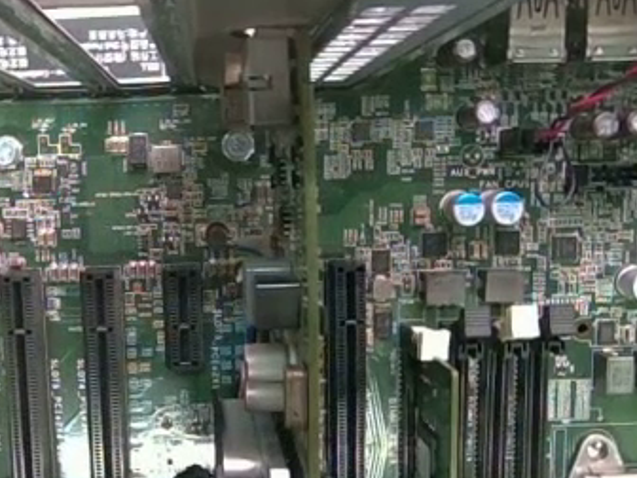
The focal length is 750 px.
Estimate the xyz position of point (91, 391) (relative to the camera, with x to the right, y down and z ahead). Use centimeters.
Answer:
(-5.8, 4.0, 18.6)

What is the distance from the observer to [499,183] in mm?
198

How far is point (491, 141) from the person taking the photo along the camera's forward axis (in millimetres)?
197

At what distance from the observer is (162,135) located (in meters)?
0.185

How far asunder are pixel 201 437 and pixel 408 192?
83mm

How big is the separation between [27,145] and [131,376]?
6.5 centimetres

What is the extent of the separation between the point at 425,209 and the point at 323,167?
1.11 inches

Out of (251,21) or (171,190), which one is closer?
(251,21)

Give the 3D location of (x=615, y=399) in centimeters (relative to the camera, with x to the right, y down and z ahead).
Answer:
(7.7, 4.2, 20.7)

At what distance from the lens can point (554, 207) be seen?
0.200 metres

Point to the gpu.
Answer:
[308,274]

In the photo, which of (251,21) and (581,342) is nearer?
(251,21)

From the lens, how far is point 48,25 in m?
0.103

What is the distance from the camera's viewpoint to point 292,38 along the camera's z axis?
0.361 feet

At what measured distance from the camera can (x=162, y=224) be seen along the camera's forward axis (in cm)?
18.6

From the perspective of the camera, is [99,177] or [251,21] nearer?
[251,21]

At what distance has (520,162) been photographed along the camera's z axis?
19.8 centimetres

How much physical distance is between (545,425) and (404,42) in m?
0.119

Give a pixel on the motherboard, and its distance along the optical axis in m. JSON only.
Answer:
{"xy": [135, 234], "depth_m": 0.186}
